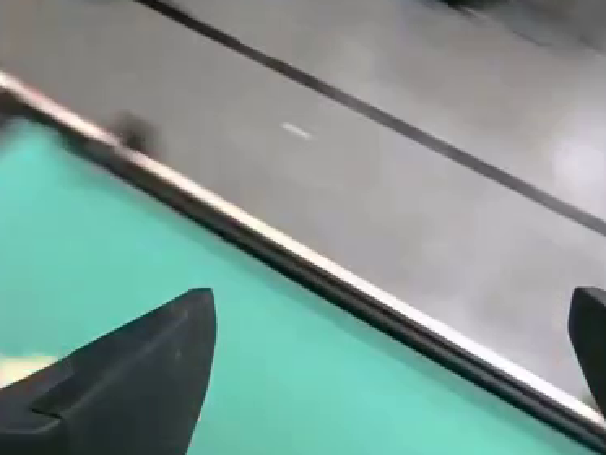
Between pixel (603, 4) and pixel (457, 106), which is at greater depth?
Pixel (603, 4) is the more distant one.
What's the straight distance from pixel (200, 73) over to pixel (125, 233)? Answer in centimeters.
Best guess: 171 centimetres.
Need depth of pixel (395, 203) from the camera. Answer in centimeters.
I'd estimate 184 centimetres.
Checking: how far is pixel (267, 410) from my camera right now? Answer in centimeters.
47 centimetres from the camera.
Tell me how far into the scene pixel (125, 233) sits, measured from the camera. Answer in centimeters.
It's 57 centimetres away.
